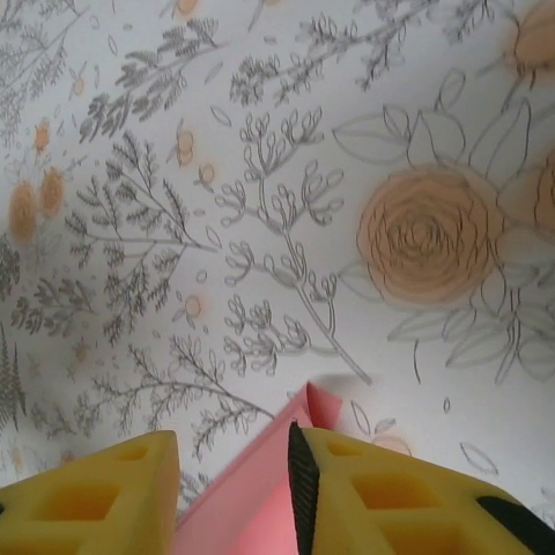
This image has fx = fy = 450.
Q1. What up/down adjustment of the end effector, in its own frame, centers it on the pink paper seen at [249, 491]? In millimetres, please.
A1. 74 down

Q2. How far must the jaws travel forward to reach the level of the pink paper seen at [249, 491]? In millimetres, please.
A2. 50

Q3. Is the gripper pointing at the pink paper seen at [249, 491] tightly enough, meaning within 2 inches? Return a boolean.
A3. False

